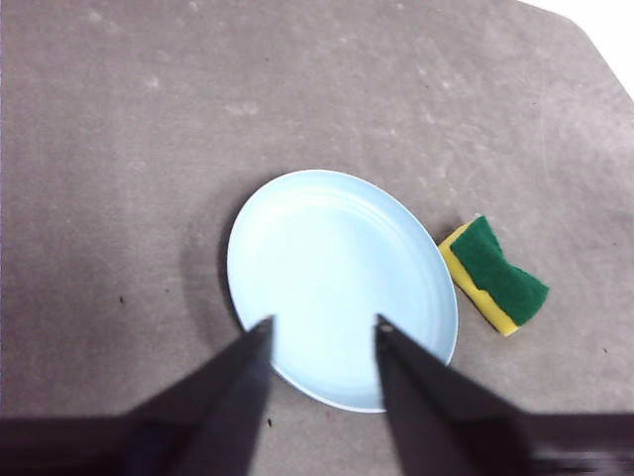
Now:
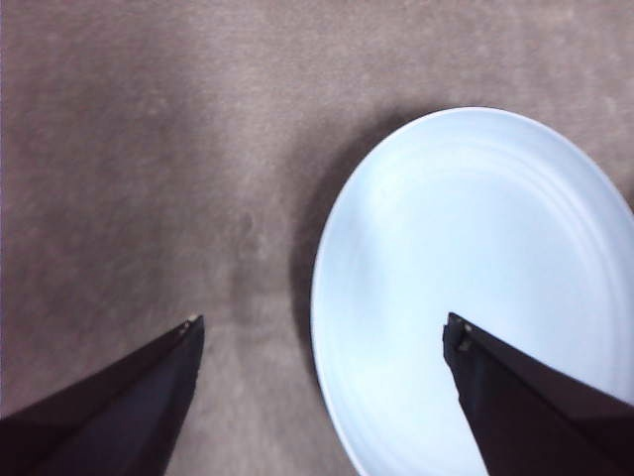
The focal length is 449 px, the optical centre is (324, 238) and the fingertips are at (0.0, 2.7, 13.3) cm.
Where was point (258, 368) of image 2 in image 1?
[196, 303]
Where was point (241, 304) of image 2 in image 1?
[186, 268]
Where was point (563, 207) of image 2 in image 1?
[388, 230]
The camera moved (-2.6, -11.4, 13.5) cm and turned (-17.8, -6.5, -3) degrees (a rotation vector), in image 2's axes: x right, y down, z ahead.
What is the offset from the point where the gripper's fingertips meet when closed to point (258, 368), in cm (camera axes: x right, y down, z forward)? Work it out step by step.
In image 1: (196, 303)
Lens distortion: small
With the camera's turn undone = (196, 303) rotated by (17.8, 6.5, 3) degrees = (250, 157)
Disparity in y = 157 - 368 = -211 px
Pixels from centre = 157 - 238 = -81 px
Depth = (focal length * move down - pixels from centre * move ahead) / disparity = (449 * (-11.4) - (-81) * 13.5) / (-211) = (-5118.6 - (-1093.5)) / (-211) = -4025.1 / (-211) = 19.1 cm
Right of the camera = (x - centre x) * depth / focal length = (258 - 324) * 19.1 / 449 = -2.8 cm
Down from the camera = (y - centre y) * depth / focal length = (368 - 238) * 19.1 / 449 = 5.5 cm
Offset = (right, down, depth) - fingertips = (-2.8, 5.5, 19.1) - (0.0, 2.7, 13.3) = (-2.8, 2.8, 5.8) cm
Between the fingers? no
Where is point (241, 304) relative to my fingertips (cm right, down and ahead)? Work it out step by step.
In image 1: (186, 268)
Lens distortion: small
With the camera's turn undone = (186, 268) rotated by (17.8, 6.5, 3) degrees = (239, 121)
Disparity in y = 121 - 304 = -183 px
Pixels from centre = 121 - 238 = -117 px
Depth = (focal length * move down - pixels from centre * move ahead) / disparity = (449 * (-11.4) - (-117) * 13.5) / (-183) = (-5118.6 - (-1579.5)) / (-183) = -3539.1 / (-183) = 19.3 cm
Right of the camera = (x - centre x) * depth / focal length = (241 - 324) * 19.3 / 449 = -3.6 cm
Down from the camera = (y - centre y) * depth / focal length = (304 - 238) * 19.3 / 449 = 2.8 cm
Offset = (right, down, depth) - fingertips = (-3.6, 2.8, 19.3) - (0.0, 2.7, 13.3) = (-3.6, 0.1, 6.0) cm
Between the fingers? no
